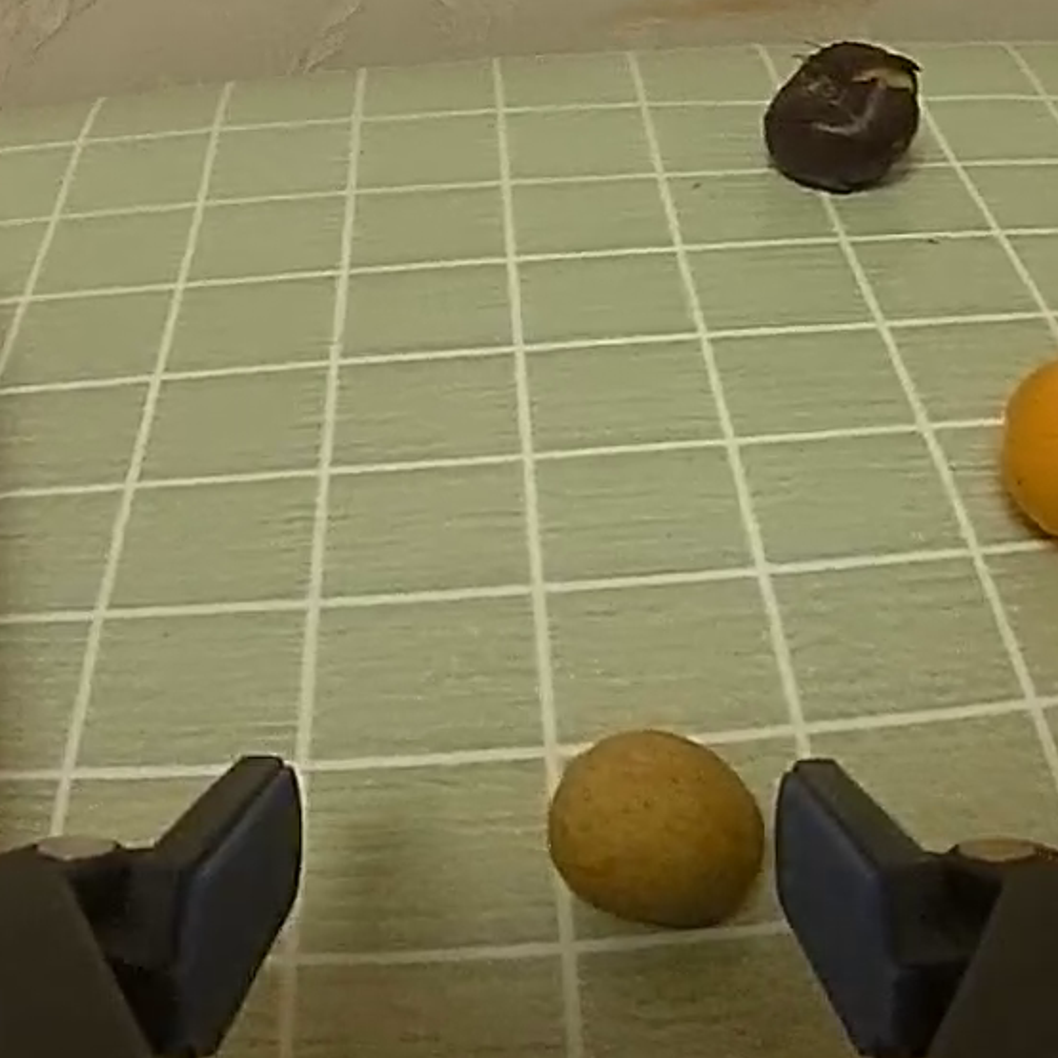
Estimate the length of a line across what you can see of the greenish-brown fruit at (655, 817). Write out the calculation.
Actual size ~ 2.6 cm
Edge pixels: (655, 729), (655, 929)
Size in the image = 929 - 729 = 200 px
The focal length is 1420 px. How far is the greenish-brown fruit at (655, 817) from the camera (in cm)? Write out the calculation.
Depth = focal length * actual size / size in the image = 1420 * 2.6 / 200 = 18.5 cm
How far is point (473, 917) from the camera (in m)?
0.19
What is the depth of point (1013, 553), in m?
0.24
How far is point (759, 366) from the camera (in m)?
0.28
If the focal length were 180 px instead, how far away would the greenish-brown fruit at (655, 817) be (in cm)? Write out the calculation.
Depth = focal length * actual size / size in the image = 180 * 2.6 / 200 = 2.3 cm
